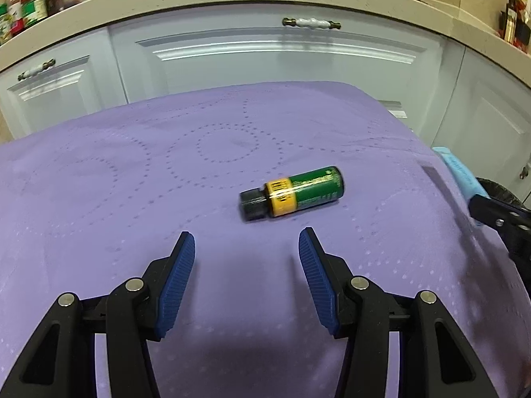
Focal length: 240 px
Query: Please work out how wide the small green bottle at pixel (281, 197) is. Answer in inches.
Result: 0.9 in
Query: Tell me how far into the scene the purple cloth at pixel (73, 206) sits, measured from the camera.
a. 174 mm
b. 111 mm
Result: a. 174 mm
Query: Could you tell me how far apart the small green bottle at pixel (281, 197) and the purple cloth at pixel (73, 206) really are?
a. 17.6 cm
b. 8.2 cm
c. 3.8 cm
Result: a. 17.6 cm
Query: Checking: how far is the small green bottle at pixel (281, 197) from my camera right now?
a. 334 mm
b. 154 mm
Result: b. 154 mm
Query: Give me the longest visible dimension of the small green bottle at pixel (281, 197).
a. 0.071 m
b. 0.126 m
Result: a. 0.071 m
